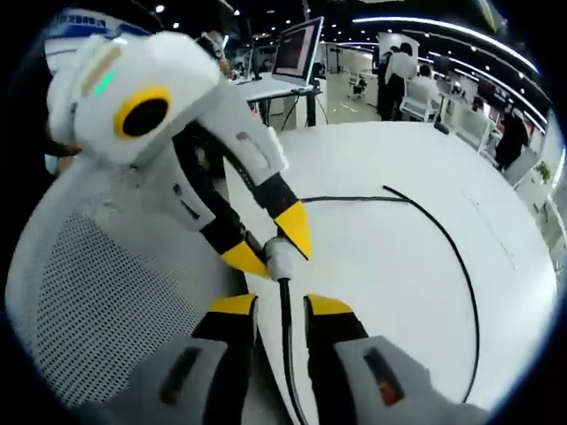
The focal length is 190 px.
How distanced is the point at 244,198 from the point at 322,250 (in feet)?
0.569

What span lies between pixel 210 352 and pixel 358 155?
0.496 metres

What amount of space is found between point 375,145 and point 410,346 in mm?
514

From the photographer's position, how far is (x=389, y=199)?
1.085ft

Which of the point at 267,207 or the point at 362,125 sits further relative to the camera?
the point at 362,125

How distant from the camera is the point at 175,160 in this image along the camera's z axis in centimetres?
9.5

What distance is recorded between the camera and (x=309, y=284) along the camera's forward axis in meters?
0.232

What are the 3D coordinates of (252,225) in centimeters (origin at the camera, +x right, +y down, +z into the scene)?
(-5.3, 1.8, 30.4)

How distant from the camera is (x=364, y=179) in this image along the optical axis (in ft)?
1.230

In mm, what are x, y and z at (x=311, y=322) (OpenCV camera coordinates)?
(12, 50, 75)

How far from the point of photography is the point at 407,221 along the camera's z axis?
292 millimetres

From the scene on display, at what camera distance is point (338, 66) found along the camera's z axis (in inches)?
162.24

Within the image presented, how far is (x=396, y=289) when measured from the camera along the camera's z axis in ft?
0.701

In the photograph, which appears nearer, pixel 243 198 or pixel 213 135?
pixel 213 135

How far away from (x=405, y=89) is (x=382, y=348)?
10.397ft

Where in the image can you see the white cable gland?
[279, 255]

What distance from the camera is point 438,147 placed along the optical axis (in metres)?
0.518

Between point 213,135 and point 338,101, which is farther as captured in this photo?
point 338,101
